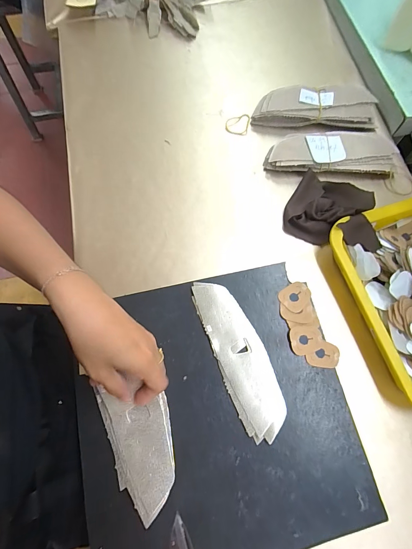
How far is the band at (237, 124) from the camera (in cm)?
48.4
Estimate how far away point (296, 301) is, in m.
0.367
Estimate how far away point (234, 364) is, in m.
0.344
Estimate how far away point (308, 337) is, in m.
0.351
